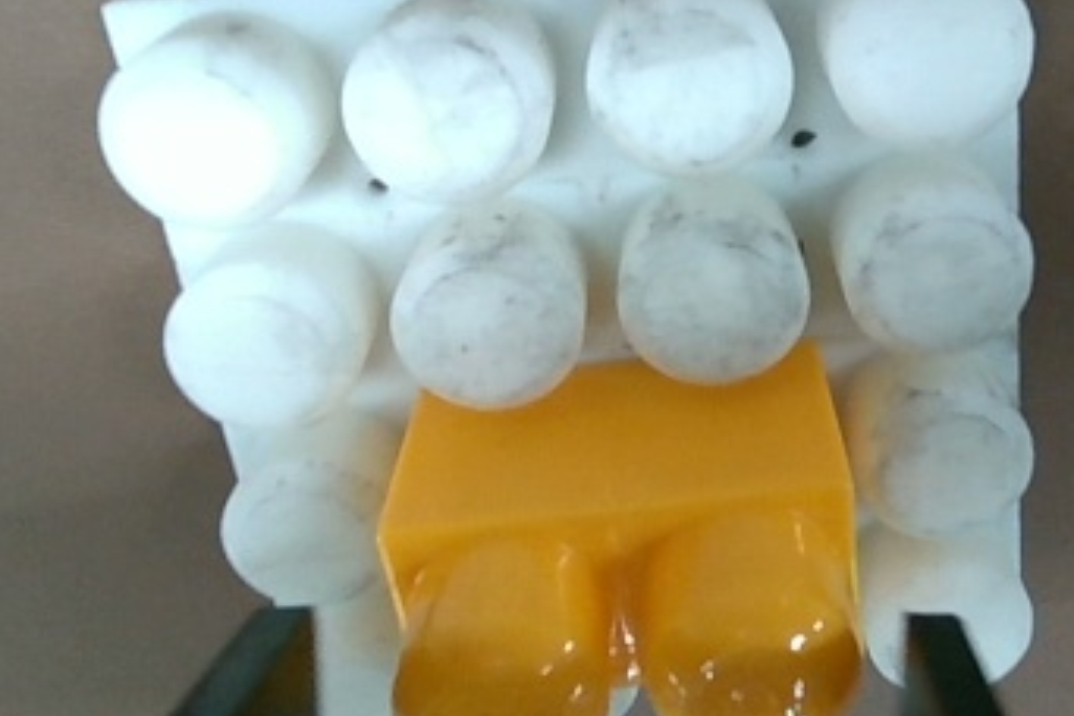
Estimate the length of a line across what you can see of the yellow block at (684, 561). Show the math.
Actual size ≈ 6.0 cm
Edge pixels: (394, 594), (853, 543)
Apparent size = √((853 - 394)² + (594 - 543)²) = 462 px
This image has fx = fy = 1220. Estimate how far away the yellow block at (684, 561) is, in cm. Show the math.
Distance = focal length × actual size / apparent size = 1220 × 6.0 / 462 = 15.8 cm
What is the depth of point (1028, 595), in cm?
22.1
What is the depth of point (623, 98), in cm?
16.3
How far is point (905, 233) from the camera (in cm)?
17.2
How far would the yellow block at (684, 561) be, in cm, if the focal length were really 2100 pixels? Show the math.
Distance = focal length × actual size / apparent size = 2100 × 6.0 / 462 = 27.3 cm
